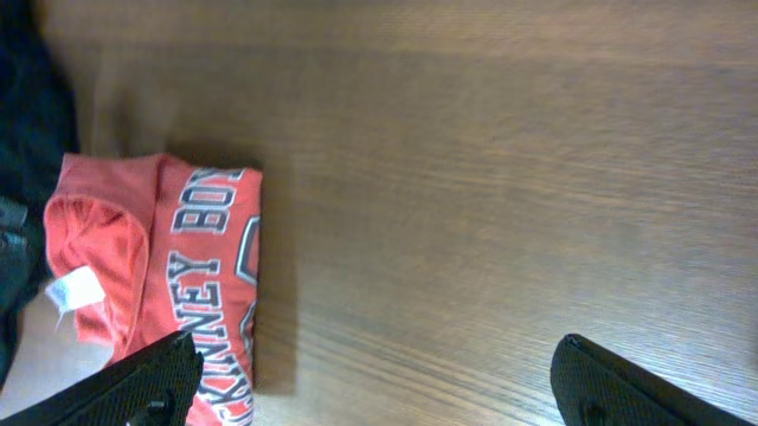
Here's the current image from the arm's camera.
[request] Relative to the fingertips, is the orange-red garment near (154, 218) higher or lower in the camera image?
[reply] higher
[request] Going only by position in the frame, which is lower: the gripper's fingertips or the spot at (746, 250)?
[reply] the gripper's fingertips
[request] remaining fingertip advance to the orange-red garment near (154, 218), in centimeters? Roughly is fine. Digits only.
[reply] 23
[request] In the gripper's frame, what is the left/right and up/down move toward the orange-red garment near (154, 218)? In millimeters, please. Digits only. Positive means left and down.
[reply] [194, 72]
